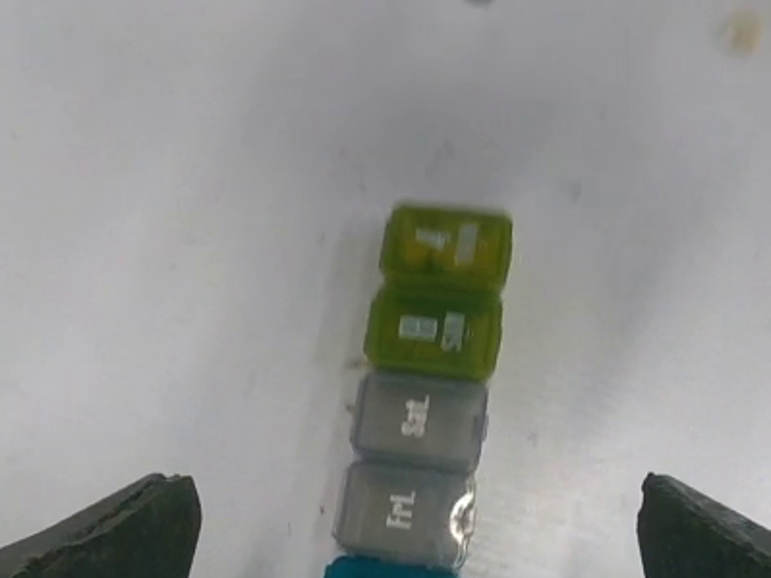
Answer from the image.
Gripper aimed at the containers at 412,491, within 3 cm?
no
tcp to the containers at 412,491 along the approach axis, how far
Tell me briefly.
Roughly 4.1 cm.
